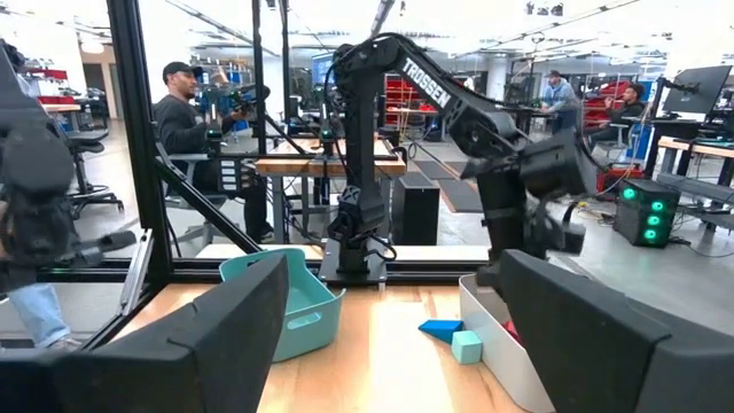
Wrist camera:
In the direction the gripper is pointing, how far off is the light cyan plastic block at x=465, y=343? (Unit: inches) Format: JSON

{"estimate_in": 11.7}

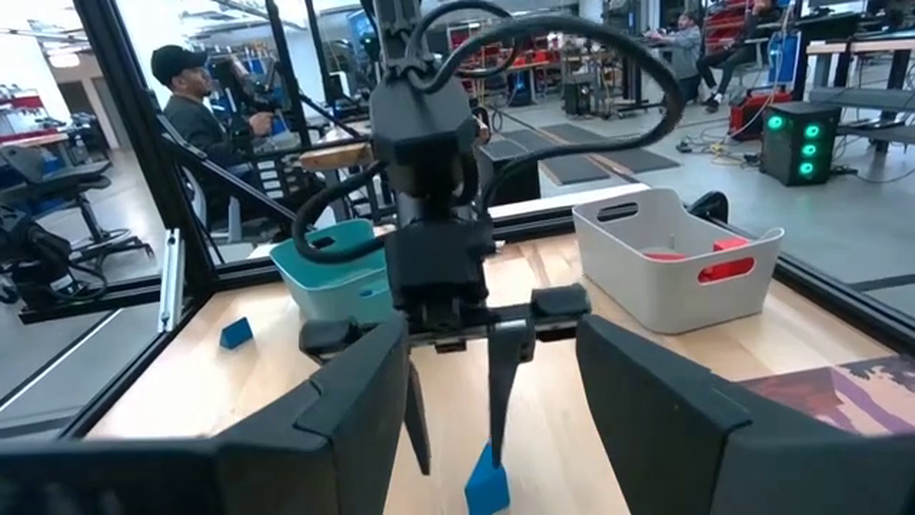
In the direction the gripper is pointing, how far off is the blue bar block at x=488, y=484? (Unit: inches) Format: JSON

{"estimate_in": 4.8}

